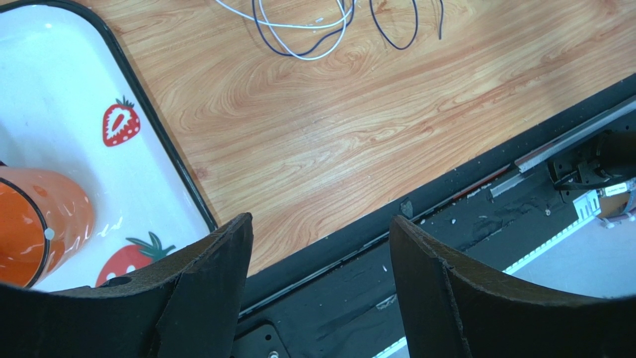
Q1. How far back from the lens is point (251, 339)? [centimetres]
A1. approximately 32.7 cm

Q2. How far back from the lens is point (264, 179)? [centimetres]
A2. approximately 32.7 cm

Q3. How far back from the lens is point (279, 265)? [centimetres]
A3. approximately 34.2 cm

Q4. How far back from the lens is point (500, 268)? [centimetres]
A4. approximately 41.8 cm

